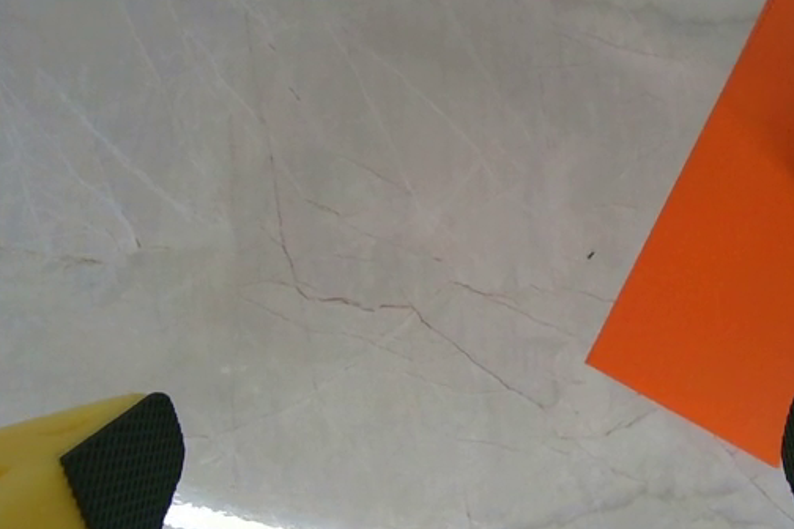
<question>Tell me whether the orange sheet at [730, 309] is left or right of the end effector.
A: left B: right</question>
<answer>B</answer>
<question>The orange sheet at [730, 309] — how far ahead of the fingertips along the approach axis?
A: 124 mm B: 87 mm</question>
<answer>A</answer>
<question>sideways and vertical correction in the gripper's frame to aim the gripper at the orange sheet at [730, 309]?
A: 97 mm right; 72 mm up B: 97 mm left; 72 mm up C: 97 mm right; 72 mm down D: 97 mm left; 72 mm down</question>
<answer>C</answer>
